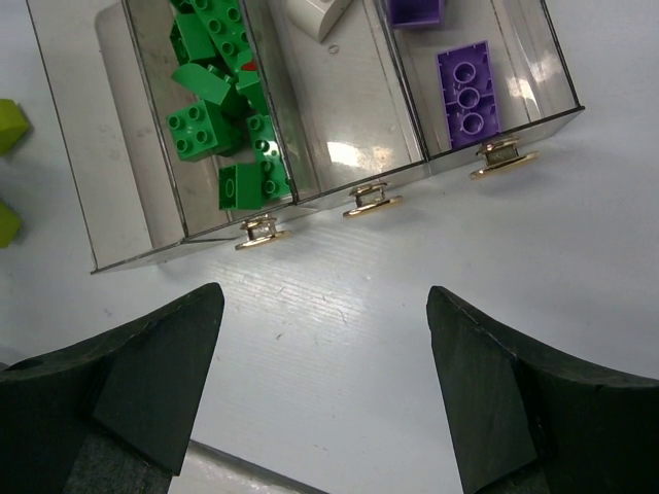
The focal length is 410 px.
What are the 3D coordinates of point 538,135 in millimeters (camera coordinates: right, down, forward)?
(118, -64, 236)

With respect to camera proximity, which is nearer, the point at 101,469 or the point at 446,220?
the point at 101,469

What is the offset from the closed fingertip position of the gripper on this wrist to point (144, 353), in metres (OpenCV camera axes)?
(-0.039, 0.006, -0.057)

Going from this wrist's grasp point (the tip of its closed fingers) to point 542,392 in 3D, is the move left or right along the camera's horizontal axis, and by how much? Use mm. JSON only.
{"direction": "right", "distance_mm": 38}

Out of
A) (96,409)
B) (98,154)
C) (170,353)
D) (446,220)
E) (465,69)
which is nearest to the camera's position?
(96,409)

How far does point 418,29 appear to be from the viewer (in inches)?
10.85

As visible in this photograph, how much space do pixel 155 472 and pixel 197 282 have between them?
0.25m

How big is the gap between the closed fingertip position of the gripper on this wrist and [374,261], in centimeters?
14.8

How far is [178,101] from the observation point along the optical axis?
0.962 ft

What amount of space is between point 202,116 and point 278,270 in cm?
12.3

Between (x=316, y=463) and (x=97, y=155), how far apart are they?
0.29 metres

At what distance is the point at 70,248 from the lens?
0.37 metres

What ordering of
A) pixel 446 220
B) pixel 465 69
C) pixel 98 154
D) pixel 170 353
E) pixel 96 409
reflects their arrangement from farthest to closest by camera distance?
pixel 98 154
pixel 446 220
pixel 465 69
pixel 170 353
pixel 96 409

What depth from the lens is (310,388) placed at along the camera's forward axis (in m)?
0.31

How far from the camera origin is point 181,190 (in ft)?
0.88

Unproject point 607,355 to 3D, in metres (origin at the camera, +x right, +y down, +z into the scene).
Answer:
(0.173, 0.071, 0.256)

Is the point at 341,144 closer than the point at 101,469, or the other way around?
the point at 101,469

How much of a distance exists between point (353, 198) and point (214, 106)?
0.11m

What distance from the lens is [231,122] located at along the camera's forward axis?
30.0cm

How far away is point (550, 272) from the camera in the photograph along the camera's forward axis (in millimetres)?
263

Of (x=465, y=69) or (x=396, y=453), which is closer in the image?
(x=465, y=69)

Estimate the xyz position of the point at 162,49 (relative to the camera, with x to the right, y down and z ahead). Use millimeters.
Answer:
(-128, -142, 291)

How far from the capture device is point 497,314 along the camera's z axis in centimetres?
27.2

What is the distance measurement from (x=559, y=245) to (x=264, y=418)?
0.831 feet

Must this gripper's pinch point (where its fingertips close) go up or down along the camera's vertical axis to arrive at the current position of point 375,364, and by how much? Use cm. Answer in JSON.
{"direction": "down", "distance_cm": 7.0}

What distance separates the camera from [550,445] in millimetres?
63

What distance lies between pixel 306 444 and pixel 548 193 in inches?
9.98
